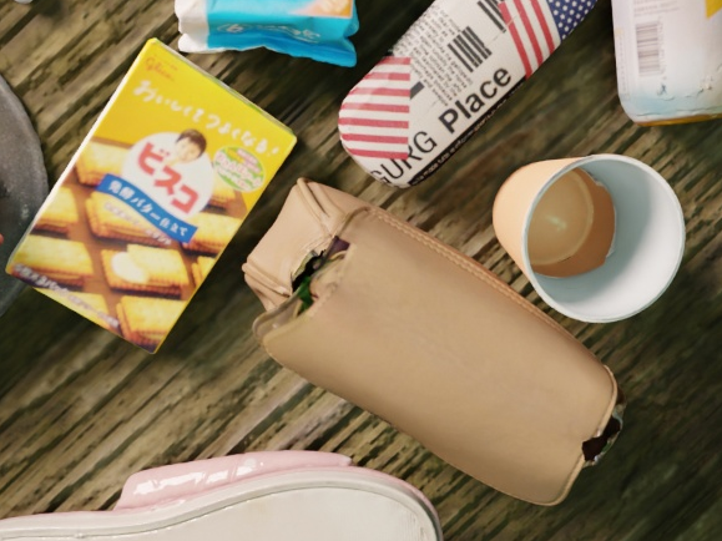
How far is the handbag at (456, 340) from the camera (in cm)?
57.6
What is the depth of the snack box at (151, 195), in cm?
59.0
